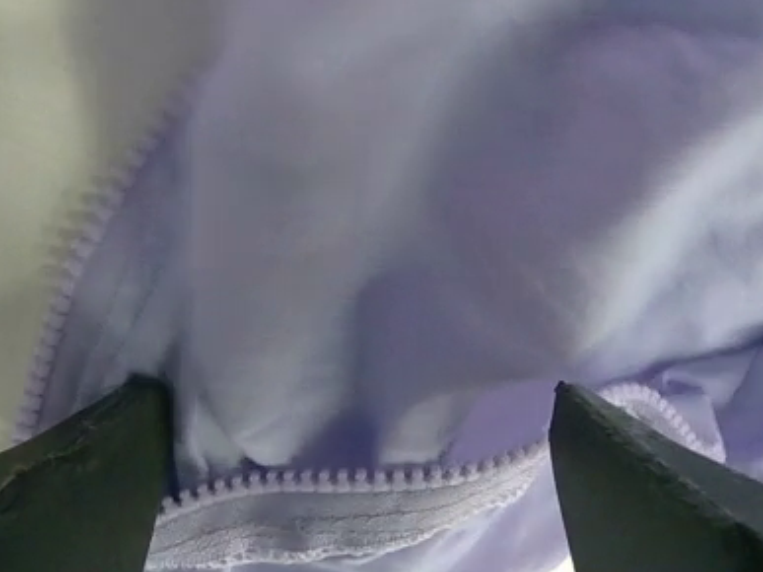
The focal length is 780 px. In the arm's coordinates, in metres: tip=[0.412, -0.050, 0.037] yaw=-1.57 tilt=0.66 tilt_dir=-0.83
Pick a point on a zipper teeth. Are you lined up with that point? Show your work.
Zipper teeth: at (107, 196)
Spot straight below the gripper: (356, 401)
Error right in the picture: about -0.037 m
Error up in the picture: about 0.041 m
Picture right, in the arm's axes = (cos(yaw), sin(yaw)) = (cos(-1.57), sin(-1.57)) = (0.001, -1.000)
Picture up, in the arm's axes = (-sin(yaw), cos(yaw)) = (1.000, 0.001)
Move = error right * picture right + error up * picture up = -0.037 * (0.001, -1.000) + 0.041 * (1.000, 0.001) = (0.041, 0.037) m
Target = tip + move = (0.412, -0.050) + (0.041, 0.037) = (0.453, -0.013) m
Length of the move = sqrt(0.041^2 + 0.037^2) = 0.055 m
Lined up (within 0.02 m)? 0.055 >= 0.02, so no
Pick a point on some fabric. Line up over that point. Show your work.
Fabric: at (606, 111)
Spot straight below the gripper: (356, 401)
Error right in the picture: about 0.048 m
Error up in the picture: about 0.052 m
Picture right, in the arm's axes = (cos(yaw), sin(yaw)) = (cos(-1.57), sin(-1.57)) = (0.001, -1.000)
Picture up, in the arm's axes = (-sin(yaw), cos(yaw)) = (1.000, 0.001)
Move = error right * picture right + error up * picture up = 0.048 * (0.001, -1.000) + 0.052 * (1.000, 0.001) = (0.052, -0.048) m
Target = tip + move = (0.412, -0.050) + (0.052, -0.048) = (0.464, -0.098) m
Length of the move = sqrt(0.052^2 + (-0.048)^2) = 0.071 m
Lined up before moving (within 0.02 m)? 0.071 >= 0.02, so no
